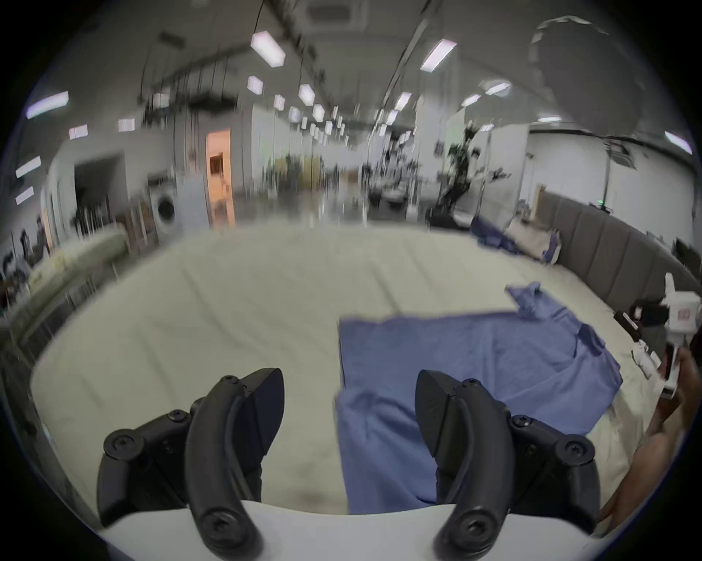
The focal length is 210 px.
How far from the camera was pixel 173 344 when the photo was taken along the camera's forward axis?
26.6cm

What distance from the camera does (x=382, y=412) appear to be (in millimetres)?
217

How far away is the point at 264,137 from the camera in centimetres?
530.3

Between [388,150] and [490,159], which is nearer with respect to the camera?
[490,159]

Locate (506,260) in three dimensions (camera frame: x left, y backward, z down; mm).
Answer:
(-625, -683, -82)

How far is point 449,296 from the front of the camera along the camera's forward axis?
447 millimetres

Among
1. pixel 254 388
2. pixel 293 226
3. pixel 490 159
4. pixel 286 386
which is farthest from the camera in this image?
pixel 490 159

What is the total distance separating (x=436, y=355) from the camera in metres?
0.29

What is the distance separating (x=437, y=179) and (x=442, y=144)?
8.451 feet

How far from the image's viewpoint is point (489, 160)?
8.188 feet

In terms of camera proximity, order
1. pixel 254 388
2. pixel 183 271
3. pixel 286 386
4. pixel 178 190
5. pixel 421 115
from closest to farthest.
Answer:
pixel 254 388 → pixel 286 386 → pixel 183 271 → pixel 178 190 → pixel 421 115

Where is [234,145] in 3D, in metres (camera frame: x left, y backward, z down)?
(3.707, -5.004, -4.313)

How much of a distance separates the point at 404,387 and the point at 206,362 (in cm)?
29.5

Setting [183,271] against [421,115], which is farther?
[421,115]

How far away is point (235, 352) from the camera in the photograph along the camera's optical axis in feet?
0.92

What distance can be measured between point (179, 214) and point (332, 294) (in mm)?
2638

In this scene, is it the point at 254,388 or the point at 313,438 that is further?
the point at 313,438

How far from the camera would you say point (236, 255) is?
23.42 inches

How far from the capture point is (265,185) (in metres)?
5.83

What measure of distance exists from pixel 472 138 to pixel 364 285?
2.83m

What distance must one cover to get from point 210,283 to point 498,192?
11.407 feet

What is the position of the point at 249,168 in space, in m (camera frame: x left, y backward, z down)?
(3.223, -5.432, -3.582)

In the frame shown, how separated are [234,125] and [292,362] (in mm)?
7601
